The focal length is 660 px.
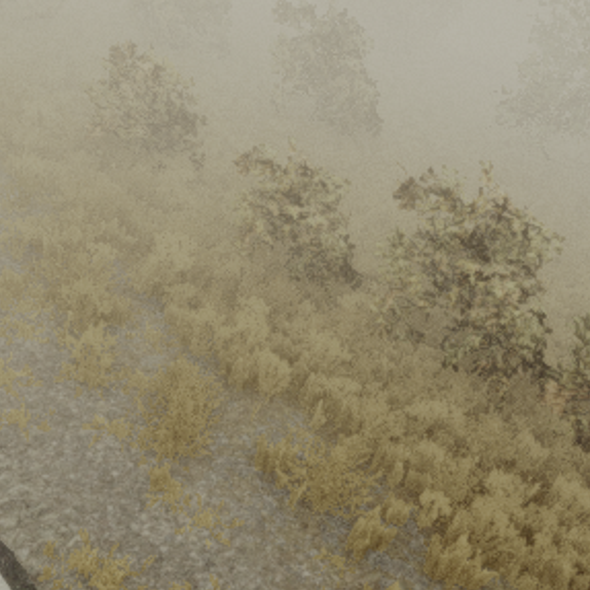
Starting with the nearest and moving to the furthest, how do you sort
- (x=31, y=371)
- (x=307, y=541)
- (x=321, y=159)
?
(x=307, y=541)
(x=31, y=371)
(x=321, y=159)

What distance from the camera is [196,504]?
6174mm

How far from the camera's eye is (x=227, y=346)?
29.1 ft

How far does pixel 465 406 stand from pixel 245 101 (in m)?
14.5

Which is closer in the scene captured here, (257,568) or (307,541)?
(257,568)

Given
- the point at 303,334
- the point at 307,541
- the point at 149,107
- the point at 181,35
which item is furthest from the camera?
the point at 181,35

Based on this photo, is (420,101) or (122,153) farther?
(420,101)

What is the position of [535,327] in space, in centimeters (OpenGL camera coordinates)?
(315, -43, -816)

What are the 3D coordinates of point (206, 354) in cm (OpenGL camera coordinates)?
(-104, -78, -848)

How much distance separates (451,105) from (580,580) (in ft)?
89.4

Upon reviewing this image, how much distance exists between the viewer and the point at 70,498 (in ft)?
19.6

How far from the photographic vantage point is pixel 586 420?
8.64 m

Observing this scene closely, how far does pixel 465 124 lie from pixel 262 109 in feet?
38.9

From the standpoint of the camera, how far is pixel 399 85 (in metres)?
32.8

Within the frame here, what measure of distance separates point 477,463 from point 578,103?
61.3ft

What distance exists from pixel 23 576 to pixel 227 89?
1879 centimetres

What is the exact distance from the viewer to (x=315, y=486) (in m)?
6.28

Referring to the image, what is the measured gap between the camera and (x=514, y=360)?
28.3 ft

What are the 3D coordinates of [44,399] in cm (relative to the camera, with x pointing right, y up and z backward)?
(-245, -109, -708)

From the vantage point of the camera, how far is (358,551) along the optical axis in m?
5.83

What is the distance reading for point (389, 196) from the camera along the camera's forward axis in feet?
51.6

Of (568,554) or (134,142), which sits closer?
(568,554)

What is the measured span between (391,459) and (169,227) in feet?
17.6
